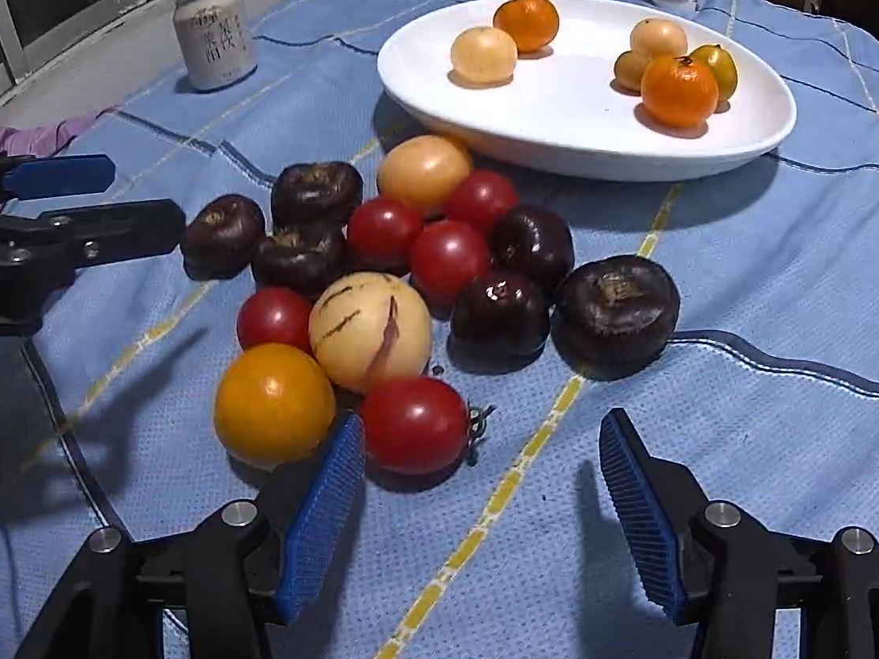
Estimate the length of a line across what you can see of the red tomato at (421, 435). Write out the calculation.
Actual span ≈ 2.7 cm
Endpoints: (413, 378), (428, 475)
Span in pixels = √((428 - 413)² + (475 - 378)²) = 98 px
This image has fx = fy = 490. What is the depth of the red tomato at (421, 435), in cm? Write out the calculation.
Depth = focal length × actual span / span in pixels = 490 × 2.7 / 98 = 13.5 cm
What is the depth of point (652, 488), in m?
0.084
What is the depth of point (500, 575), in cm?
11.7
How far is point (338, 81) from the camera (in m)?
0.326
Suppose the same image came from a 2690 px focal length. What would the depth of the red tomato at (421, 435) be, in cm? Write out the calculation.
Depth = focal length × actual span / span in pixels = 2690 × 2.7 / 98 = 74.1 cm
